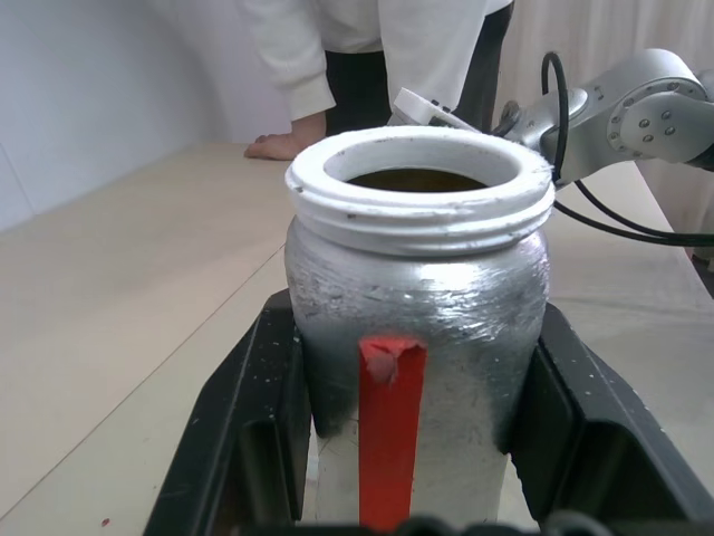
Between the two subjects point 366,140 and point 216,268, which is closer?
point 366,140

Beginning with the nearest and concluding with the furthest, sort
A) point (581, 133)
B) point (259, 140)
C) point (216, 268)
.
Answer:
1. point (581, 133)
2. point (216, 268)
3. point (259, 140)

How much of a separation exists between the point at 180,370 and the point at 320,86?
1.612 ft

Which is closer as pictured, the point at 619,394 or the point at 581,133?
the point at 619,394

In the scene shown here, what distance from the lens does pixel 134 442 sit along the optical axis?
0.264 meters

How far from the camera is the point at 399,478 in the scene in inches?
2.89

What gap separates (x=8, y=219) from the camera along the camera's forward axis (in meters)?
0.583

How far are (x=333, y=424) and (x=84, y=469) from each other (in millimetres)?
248

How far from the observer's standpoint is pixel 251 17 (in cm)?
60.8

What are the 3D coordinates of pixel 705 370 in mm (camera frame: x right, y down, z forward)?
(215, 62, 268)

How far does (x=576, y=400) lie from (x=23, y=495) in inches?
11.78

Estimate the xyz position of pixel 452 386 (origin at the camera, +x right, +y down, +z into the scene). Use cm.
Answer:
(1.4, 1.7, 6.5)

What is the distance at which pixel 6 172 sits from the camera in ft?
1.883

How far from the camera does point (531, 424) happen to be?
0.073 meters

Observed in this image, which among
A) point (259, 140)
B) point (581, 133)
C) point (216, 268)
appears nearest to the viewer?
point (581, 133)

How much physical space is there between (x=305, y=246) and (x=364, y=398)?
24mm

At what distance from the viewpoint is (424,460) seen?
72mm

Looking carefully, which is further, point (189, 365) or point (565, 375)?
point (189, 365)

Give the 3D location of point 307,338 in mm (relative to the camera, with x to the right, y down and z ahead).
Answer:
(-8, 11, 71)

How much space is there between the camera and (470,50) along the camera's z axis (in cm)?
53.9

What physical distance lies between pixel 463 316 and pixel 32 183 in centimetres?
72.8

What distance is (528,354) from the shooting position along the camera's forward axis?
6.9cm

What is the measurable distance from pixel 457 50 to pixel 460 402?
549 mm
